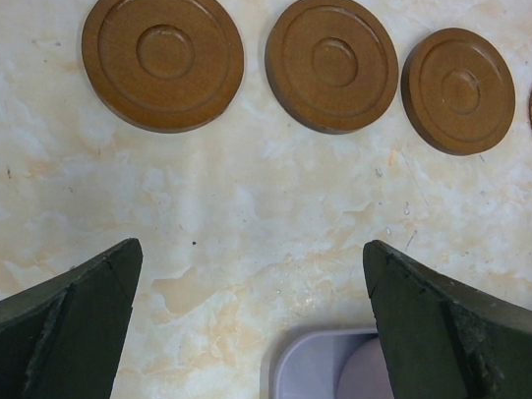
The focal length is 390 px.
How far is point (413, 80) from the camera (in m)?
0.311
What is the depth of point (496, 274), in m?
0.327
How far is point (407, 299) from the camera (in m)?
0.106
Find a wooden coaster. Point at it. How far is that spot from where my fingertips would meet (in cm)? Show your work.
Where the fingertips would meet: pixel (252, 250), depth ~ 14.9 cm
Wooden coaster: pixel (162, 45), depth ~ 26.7 cm
Forward = object depth - fingertip depth = 26.7 - 14.9 = 11.8 cm
Right of the fingertips ~ -6.2 cm
Down from the fingertips ~ -12.8 cm
Total distance = sqrt(forward**2 + right**2 + down**2) = sqrt(11.8**2 + (-6.2)**2 + (-12.8)**2) = 18.5 cm
